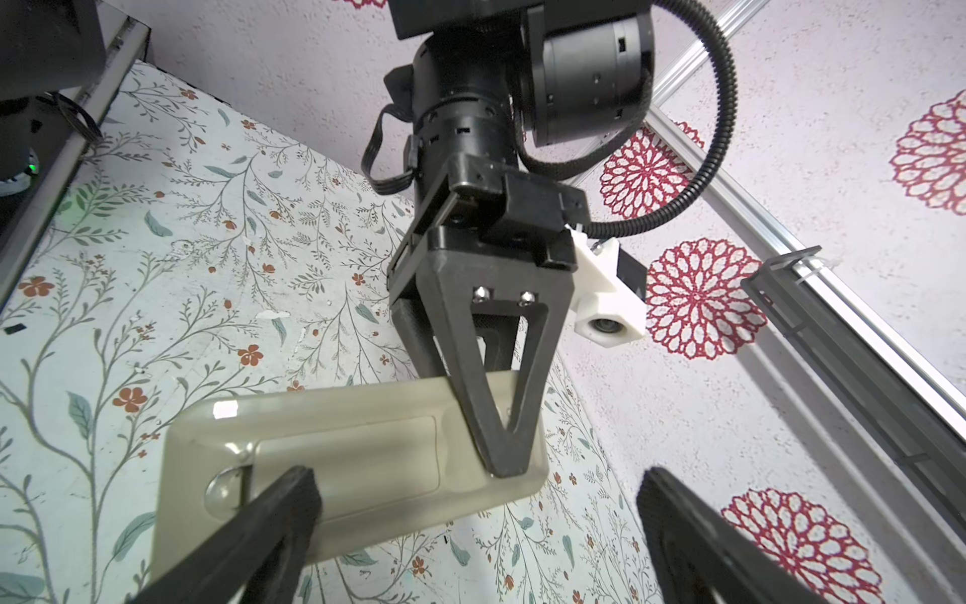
To line the gripper up with the remote control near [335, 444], it needs to move 44 mm left.
The remote control lies ahead of the gripper tips, along the gripper axis, by 14 mm.
